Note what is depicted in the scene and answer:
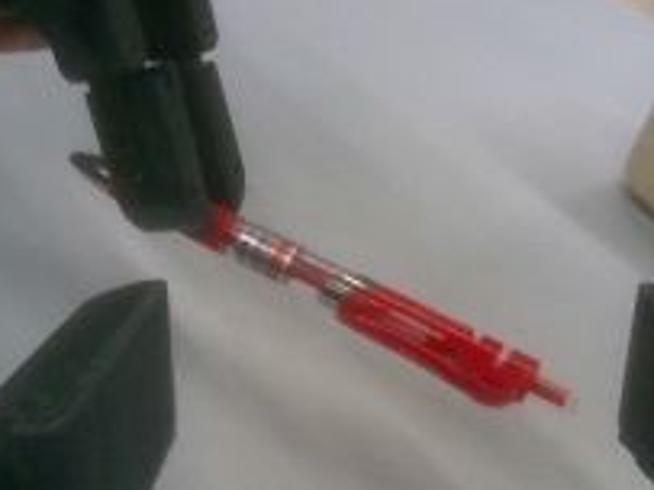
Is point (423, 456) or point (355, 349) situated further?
point (355, 349)

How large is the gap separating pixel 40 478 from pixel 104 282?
0.170 meters

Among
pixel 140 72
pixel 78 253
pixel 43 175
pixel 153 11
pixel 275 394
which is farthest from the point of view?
pixel 43 175

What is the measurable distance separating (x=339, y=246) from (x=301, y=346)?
0.169 feet

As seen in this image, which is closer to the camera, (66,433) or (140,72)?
(66,433)

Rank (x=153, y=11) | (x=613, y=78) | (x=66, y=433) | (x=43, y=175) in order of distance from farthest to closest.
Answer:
(x=613, y=78) → (x=43, y=175) → (x=153, y=11) → (x=66, y=433)

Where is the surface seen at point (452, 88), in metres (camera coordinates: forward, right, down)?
(0.363, 0.065, -0.080)

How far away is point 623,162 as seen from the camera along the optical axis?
0.335 meters

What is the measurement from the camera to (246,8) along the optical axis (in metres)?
0.394

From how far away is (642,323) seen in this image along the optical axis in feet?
0.309

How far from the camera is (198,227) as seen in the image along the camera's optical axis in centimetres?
18.1

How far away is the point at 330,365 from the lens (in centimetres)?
21.7

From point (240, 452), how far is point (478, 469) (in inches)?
2.67

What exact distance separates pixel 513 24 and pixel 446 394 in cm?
29.8

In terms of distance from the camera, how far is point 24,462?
0.065 meters

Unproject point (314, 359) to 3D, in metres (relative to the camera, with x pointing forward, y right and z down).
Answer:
(0.218, -0.004, 0.036)

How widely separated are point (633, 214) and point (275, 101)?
0.168 meters

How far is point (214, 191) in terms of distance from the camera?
0.192 meters

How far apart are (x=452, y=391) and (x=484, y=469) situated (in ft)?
0.090

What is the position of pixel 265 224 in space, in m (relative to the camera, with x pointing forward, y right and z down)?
(0.263, -0.023, -0.008)

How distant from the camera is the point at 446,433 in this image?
20.5 cm

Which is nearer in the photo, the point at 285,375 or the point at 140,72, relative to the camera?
the point at 140,72

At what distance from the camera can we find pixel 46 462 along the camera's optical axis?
0.214 feet
